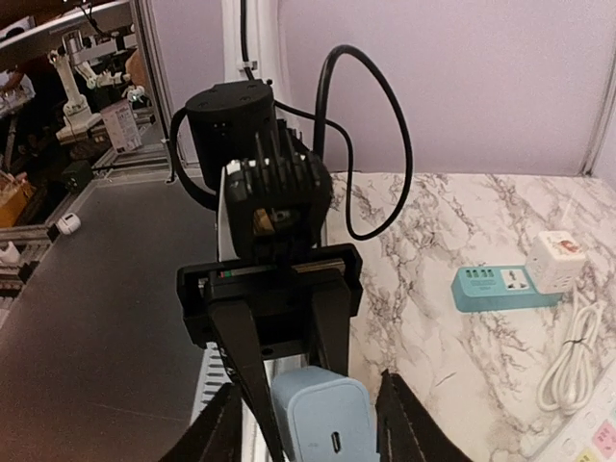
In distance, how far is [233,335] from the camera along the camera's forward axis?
0.14 metres

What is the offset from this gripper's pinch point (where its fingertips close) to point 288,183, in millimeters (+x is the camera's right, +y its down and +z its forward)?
(-5, -66, 10)

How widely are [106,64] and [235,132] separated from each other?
3.572 feet

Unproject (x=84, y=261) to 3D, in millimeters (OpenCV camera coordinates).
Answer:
(-362, 55, 476)

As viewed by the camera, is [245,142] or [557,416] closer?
[245,142]

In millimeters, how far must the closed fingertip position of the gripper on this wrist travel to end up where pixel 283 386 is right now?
16

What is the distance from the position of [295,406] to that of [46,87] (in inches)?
148.50

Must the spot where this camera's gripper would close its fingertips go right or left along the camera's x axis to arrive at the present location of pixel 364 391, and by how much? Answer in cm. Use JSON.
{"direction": "right", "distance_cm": 1.9}

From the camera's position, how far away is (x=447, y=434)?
25.5 cm

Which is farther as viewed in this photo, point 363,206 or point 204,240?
point 363,206

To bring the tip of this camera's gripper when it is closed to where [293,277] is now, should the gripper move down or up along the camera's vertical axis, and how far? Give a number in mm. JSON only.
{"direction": "up", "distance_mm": 27}

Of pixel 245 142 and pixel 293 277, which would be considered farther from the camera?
pixel 245 142

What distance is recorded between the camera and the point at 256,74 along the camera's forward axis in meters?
0.26

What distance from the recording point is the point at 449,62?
54.4cm

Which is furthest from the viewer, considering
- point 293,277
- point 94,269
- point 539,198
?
point 539,198

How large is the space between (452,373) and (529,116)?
61.3 cm

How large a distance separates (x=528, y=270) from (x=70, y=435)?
1.903 feet

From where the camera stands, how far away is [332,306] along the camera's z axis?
155 mm

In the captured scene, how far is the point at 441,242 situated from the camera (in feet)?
1.51

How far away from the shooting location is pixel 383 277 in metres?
0.42

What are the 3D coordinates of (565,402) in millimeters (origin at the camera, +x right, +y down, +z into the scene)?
(291, 191, 247)

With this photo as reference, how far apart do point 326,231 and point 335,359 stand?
360 mm

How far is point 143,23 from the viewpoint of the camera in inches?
19.16

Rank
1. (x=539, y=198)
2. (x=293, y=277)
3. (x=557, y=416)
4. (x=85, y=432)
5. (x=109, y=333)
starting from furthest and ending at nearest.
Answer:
1. (x=539, y=198)
2. (x=109, y=333)
3. (x=85, y=432)
4. (x=557, y=416)
5. (x=293, y=277)

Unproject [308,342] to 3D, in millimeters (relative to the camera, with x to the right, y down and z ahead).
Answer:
(5, 62, 175)

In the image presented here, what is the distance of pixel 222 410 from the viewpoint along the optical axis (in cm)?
7.4

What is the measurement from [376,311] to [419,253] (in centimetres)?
12.0
